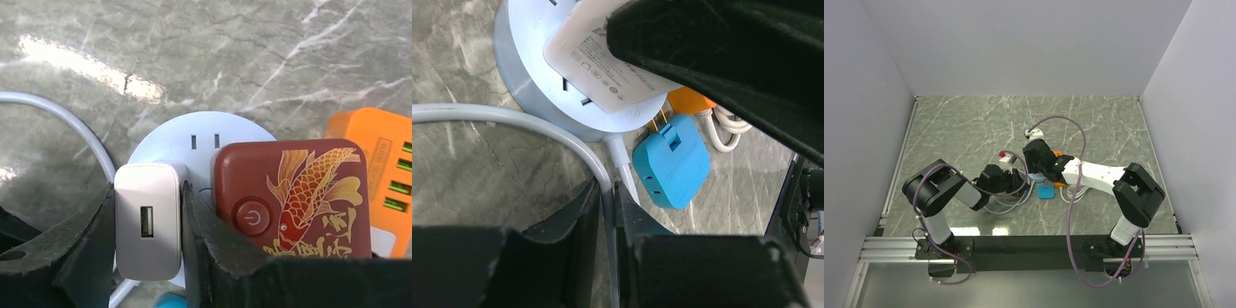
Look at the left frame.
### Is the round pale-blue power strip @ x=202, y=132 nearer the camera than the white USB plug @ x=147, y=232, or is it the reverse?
The white USB plug

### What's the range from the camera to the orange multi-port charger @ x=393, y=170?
Roughly 17.1cm

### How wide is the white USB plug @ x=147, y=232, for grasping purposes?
Roughly 2.6cm

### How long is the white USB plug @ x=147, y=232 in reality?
Roughly 4.8cm

